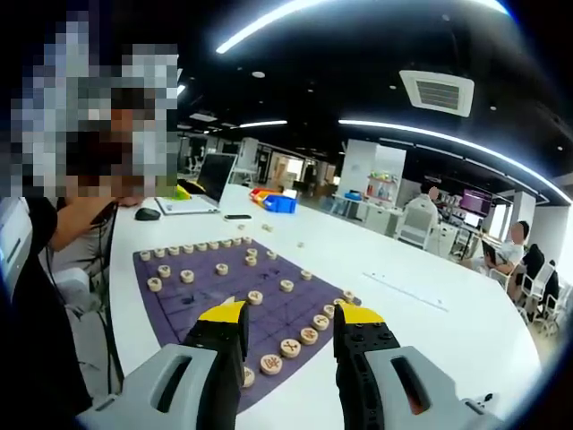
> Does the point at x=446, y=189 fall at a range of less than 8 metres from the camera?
yes
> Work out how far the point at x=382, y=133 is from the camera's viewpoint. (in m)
about 4.22 metres
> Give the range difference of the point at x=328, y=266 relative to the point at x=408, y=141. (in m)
about -3.55 metres
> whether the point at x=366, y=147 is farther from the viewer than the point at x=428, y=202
yes
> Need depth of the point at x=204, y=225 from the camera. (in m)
about 0.61 metres
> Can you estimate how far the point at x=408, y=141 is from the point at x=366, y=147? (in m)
about 1.29 metres
